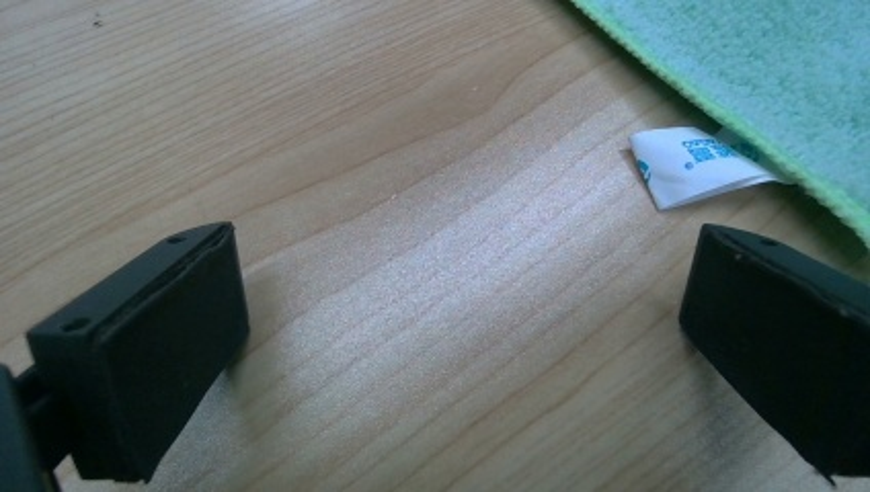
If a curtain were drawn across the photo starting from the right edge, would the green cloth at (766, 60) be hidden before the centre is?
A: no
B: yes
B
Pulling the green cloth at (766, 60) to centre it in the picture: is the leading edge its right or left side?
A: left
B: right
A
